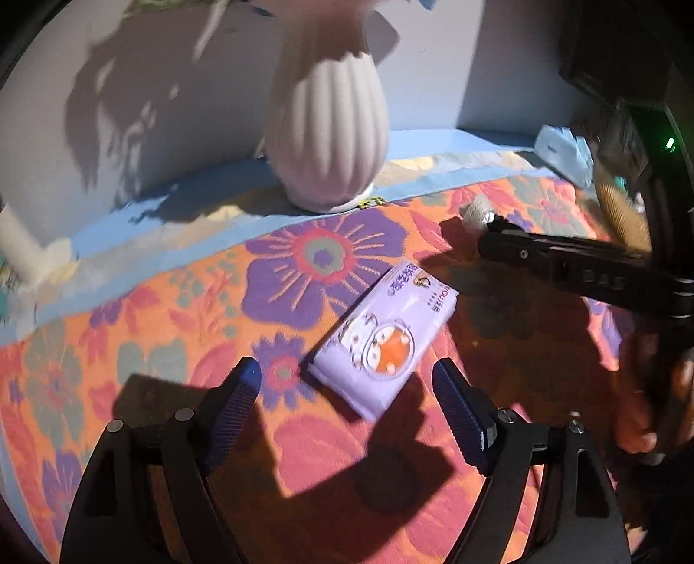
The range offset of the surface at <237, 336> beyond the surface at <484, 462> is seventy-nine millimetres.
Looking through the camera, the purple tissue pack at pixel <386, 339> is about one hundred nineteen millimetres away.
The direct distance between the purple tissue pack at pixel <386, 339> and the flowered cloth at pixel <174, 330> works out to one hundred twenty-four millimetres.
The distance between the camera and the flowered cloth at pixel <174, 330> comes out to one hundred thirty-eight millimetres.
Comparing the surface at <310, 235> with the surface at <432, 181>, the object at greater depth is the surface at <432, 181>.
Checking the surface at <502, 431> against the surface at <470, 329>, the one with less depth is the surface at <502, 431>.
Relative to the camera, the surface at <294, 388> sits at a depth of one hundred twenty-six millimetres.
